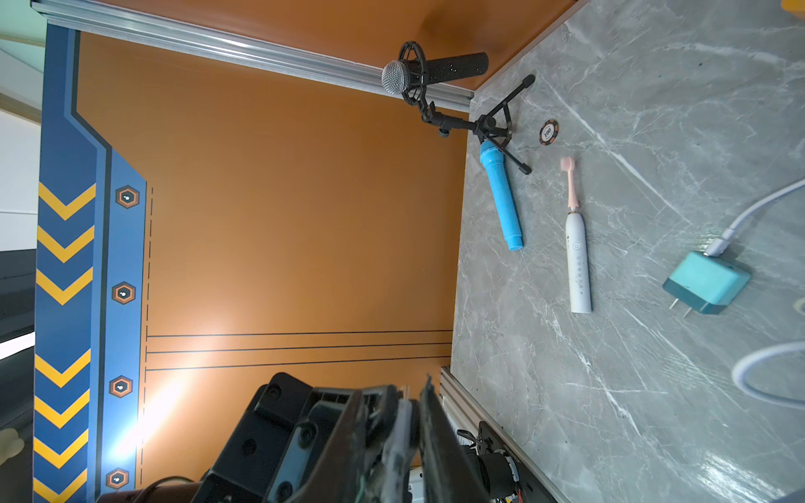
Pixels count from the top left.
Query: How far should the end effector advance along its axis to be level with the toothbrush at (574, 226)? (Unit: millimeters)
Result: 318 millimeters
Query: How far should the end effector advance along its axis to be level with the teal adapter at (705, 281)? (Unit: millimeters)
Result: 164 millimeters
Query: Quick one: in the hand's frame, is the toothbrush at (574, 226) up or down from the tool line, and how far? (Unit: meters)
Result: down by 0.071 meters
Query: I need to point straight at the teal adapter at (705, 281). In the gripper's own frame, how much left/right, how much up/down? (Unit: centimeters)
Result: right by 29.4 centimeters, down by 6.0 centimeters
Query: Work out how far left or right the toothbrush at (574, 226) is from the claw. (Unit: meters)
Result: right by 0.260 meters
